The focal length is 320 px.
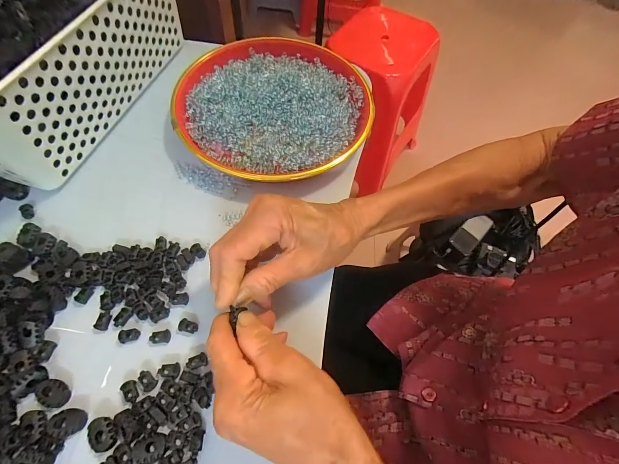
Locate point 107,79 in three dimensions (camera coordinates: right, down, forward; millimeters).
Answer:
(-204, -154, 325)

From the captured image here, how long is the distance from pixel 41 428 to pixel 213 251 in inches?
6.51

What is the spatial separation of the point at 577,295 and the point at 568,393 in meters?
0.06

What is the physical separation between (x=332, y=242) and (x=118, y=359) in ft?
0.63

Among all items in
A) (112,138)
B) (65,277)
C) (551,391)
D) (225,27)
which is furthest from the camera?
(225,27)

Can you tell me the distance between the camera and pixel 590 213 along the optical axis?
0.751 feet

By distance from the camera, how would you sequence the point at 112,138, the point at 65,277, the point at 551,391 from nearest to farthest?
the point at 551,391 < the point at 65,277 < the point at 112,138

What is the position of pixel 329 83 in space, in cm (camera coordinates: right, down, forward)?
(2.3, -17.4, 37.7)

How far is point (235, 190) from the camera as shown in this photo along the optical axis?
13.02 inches

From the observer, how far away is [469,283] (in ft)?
1.36

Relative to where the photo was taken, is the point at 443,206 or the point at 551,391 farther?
the point at 443,206

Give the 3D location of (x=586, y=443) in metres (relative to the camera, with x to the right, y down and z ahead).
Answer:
(0.143, 0.109, 0.166)

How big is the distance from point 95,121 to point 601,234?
0.45 metres

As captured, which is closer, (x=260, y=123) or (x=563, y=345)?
(x=563, y=345)

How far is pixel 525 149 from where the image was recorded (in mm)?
299

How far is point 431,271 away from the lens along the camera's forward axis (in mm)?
746

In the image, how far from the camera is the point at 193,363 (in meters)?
0.25

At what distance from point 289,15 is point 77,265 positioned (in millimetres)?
1953

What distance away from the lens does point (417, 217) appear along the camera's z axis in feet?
0.95

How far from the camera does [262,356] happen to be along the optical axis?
0.657 feet

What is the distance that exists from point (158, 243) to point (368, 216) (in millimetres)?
190

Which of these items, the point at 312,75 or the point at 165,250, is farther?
the point at 312,75

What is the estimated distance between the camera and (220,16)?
1646 mm
